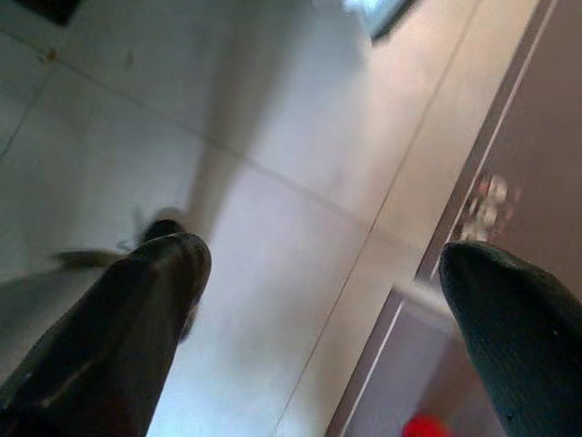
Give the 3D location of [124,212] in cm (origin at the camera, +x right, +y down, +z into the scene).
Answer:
(-26.8, -0.9, 57.9)

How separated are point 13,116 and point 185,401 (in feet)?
1.747

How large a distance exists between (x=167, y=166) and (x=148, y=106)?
0.328 ft

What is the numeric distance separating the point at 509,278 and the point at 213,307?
0.588 metres

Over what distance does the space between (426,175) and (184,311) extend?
64.9 centimetres

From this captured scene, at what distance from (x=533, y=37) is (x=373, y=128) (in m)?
0.399

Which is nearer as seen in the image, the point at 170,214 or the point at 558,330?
the point at 558,330

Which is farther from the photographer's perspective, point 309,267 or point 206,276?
point 309,267

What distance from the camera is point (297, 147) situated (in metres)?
0.627

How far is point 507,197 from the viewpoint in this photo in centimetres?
70.4

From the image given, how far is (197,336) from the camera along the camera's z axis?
616 mm

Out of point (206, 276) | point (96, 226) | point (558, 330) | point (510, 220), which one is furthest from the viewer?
point (510, 220)

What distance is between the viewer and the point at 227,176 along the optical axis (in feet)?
1.990

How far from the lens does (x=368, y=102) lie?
0.647 meters

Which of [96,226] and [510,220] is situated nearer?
[96,226]

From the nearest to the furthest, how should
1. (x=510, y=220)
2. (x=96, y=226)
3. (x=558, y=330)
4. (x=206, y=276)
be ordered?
(x=558, y=330) < (x=206, y=276) < (x=96, y=226) < (x=510, y=220)

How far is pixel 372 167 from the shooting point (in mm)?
653

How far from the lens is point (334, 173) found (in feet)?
2.103

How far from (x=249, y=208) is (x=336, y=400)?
363mm

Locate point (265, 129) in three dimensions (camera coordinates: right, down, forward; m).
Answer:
(-0.045, -0.148, 0.613)

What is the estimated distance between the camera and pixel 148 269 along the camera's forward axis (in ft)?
0.235

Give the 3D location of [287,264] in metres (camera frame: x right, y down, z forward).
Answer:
(-0.007, 0.081, 0.635)

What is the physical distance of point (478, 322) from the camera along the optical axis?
0.272 ft
